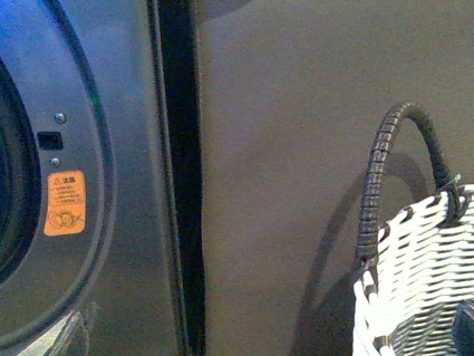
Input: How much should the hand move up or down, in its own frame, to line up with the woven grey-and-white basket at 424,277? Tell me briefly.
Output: Shift 0.167 metres down.
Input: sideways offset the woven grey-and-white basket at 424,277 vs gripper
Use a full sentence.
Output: Seen from the wrist camera, the woven grey-and-white basket at 424,277 is offset from the fingertips by 0.165 metres right.
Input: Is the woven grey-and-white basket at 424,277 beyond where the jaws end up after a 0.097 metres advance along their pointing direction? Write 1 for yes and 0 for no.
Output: 1
